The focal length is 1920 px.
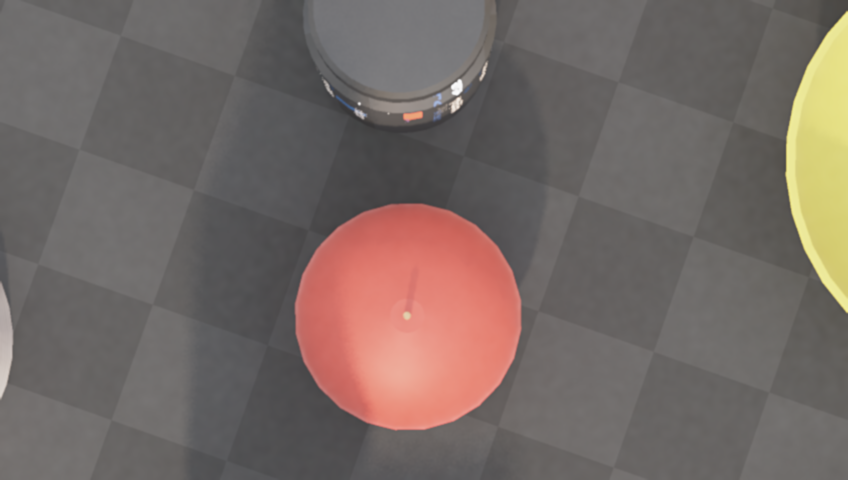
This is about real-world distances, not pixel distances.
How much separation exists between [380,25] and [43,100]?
0.164m

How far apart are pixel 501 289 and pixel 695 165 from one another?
10.9 centimetres

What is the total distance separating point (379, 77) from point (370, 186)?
3.93 inches

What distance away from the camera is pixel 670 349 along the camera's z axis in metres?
0.736

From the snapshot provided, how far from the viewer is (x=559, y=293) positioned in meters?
0.737

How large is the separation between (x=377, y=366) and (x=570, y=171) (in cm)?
12.6

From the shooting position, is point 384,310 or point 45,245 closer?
point 384,310

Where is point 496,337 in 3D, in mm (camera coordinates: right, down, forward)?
(25, 34, 673)

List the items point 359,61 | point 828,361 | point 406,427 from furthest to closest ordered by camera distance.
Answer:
point 828,361, point 406,427, point 359,61

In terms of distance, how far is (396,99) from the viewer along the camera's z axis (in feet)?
2.126

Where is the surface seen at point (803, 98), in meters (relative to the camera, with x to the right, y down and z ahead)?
(0.137, -0.051, 0.693)

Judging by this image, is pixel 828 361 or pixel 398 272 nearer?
pixel 398 272

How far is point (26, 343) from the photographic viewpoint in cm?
73.6

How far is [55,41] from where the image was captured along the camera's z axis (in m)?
0.741

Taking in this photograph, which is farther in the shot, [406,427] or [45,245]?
[45,245]

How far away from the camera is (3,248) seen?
738 millimetres

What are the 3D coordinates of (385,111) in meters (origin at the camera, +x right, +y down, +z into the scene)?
(-0.013, -0.045, 0.665)

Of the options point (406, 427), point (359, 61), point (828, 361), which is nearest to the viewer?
point (359, 61)

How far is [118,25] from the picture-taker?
2.433 feet

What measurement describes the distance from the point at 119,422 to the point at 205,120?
121mm

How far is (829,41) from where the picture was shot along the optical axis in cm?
69.4

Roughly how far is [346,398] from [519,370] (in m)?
0.086

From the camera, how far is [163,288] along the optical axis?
73.7 cm
